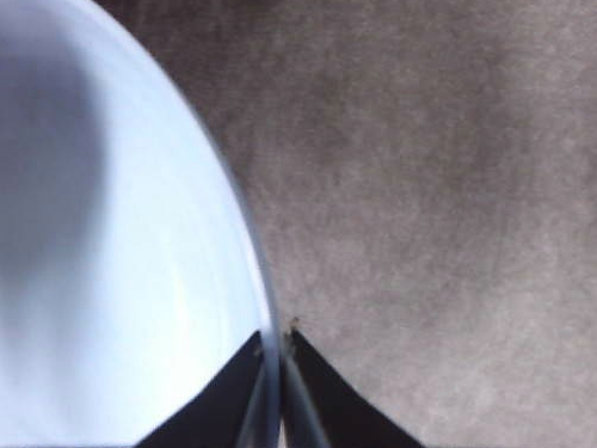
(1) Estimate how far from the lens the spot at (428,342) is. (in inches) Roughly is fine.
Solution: About 9 in.
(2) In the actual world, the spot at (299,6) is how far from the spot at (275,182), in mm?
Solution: About 78 mm.
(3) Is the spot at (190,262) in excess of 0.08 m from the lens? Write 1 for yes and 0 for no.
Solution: 1
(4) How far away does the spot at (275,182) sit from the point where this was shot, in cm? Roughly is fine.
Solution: About 25 cm.
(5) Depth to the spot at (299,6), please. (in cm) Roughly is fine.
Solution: About 24 cm.
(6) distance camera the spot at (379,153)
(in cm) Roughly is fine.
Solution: About 23 cm.
